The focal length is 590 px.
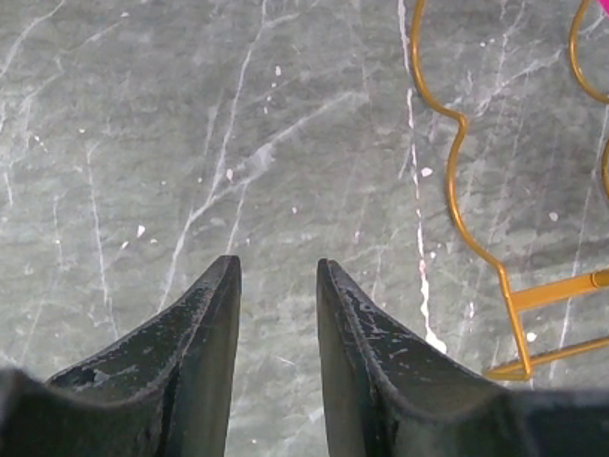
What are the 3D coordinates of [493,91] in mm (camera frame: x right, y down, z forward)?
(147, -106, 453)

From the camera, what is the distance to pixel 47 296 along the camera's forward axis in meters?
0.33

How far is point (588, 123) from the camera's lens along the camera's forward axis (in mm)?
479

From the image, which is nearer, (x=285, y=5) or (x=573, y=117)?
(x=285, y=5)

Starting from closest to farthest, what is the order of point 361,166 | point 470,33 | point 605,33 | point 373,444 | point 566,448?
point 566,448 < point 373,444 < point 361,166 < point 470,33 < point 605,33

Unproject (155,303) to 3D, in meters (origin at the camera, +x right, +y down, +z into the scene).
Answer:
(-0.090, 0.045, 0.351)

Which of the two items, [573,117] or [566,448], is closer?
[566,448]

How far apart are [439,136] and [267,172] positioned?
136 mm

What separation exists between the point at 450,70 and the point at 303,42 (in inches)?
4.63

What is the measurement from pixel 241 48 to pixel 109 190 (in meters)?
0.13

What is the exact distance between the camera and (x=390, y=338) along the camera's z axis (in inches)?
3.69

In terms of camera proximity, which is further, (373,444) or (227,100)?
(227,100)

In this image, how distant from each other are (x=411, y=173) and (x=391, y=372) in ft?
1.16

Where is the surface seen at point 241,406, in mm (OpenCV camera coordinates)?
(-39, 108, 358)

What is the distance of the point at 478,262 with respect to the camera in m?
0.43

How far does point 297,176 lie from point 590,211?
24.2 cm

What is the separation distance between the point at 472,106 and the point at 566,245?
128mm

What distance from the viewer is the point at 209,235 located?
36.8 cm

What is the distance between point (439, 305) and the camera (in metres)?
0.41

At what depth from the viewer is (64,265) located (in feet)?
1.11

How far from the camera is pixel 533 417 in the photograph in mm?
38

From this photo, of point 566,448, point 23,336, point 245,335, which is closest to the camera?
point 566,448

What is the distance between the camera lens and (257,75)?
394mm
